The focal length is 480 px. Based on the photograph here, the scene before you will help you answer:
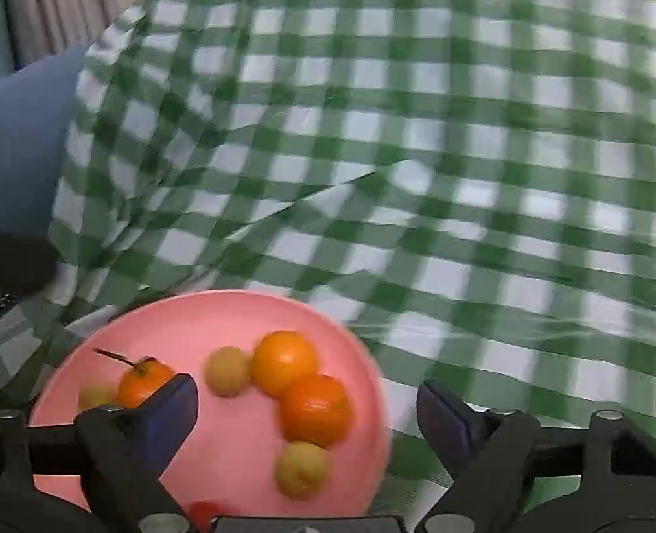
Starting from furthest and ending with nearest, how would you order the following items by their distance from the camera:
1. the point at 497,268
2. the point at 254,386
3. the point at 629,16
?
the point at 629,16 → the point at 497,268 → the point at 254,386

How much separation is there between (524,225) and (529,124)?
0.10 meters

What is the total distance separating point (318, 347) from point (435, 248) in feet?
0.42

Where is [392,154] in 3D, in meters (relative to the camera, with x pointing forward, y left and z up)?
(0.422, -0.058, 0.100)

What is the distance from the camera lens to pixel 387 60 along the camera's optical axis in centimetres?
42.7

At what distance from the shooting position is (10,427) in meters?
0.07

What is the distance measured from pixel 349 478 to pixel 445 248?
18.6 cm

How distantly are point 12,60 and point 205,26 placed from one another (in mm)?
481

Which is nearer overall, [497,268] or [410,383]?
[410,383]

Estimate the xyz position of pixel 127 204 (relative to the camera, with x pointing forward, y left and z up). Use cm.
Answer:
(37.8, 16.7, 5.2)

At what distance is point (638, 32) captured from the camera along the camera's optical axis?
34.4 cm

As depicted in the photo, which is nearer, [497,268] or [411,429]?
[411,429]

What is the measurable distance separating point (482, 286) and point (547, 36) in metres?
0.25

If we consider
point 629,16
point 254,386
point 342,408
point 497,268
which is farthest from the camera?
point 629,16

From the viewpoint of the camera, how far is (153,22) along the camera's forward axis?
1.382ft

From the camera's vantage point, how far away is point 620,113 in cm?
34.5

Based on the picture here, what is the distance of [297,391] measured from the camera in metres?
0.22

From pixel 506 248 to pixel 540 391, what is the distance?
0.12 meters

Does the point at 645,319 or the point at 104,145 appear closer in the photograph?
the point at 645,319

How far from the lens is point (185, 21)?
1.435ft

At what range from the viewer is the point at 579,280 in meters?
0.29

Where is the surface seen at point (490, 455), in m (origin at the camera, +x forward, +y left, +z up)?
(0.076, -0.028, -0.033)

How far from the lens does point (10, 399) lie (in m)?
0.23
